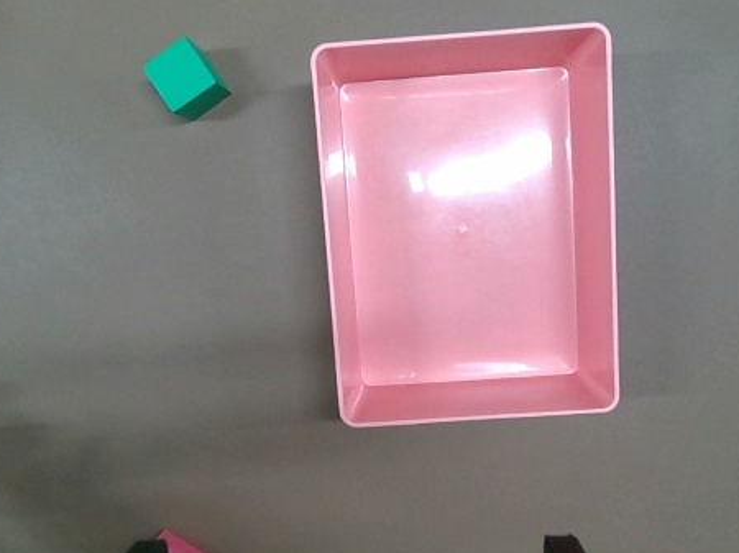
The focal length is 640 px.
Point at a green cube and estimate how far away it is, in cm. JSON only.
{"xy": [183, 73], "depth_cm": 56.0}
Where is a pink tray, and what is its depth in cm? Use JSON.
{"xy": [467, 168], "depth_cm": 61.0}
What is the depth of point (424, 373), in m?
0.64
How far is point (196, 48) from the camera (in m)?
0.56
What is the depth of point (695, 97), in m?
0.59
